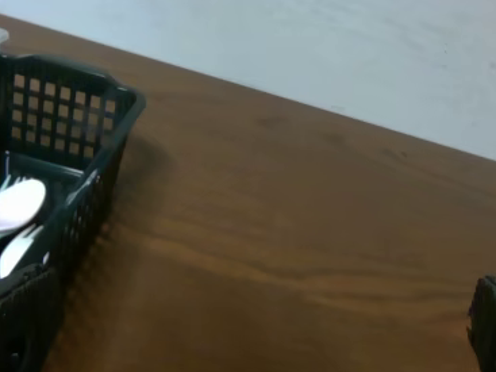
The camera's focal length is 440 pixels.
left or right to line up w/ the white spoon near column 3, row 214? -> left
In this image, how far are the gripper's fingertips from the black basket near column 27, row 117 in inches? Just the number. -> 12.4
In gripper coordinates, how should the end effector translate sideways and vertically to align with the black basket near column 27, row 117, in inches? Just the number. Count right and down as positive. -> -7.3, 2.1
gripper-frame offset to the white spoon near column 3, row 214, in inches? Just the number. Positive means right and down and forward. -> -6.7, 3.5, 6.5
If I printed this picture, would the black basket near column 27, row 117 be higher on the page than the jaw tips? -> yes
